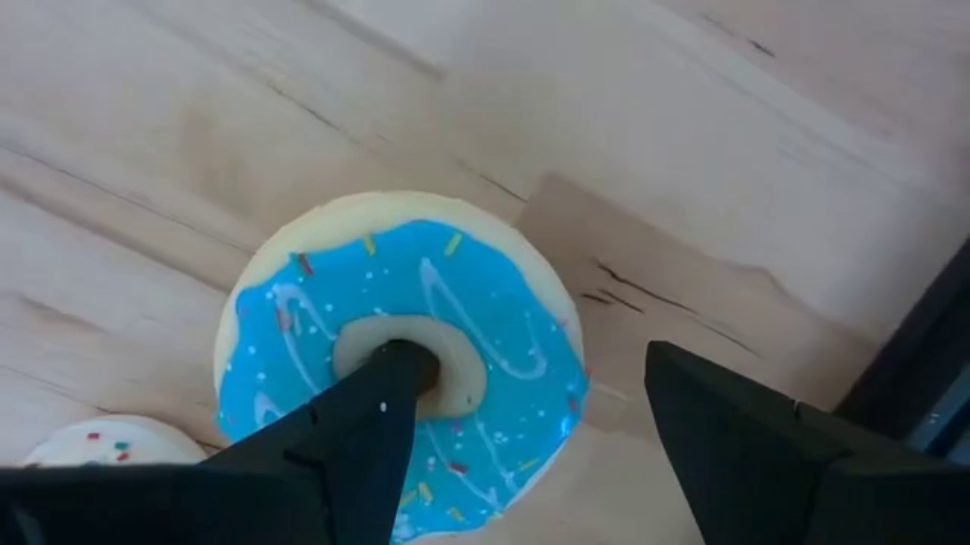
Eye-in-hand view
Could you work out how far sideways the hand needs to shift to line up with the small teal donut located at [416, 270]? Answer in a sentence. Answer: The off-center distance of the small teal donut located at [416, 270] from the gripper centerline is 2.4 cm left.
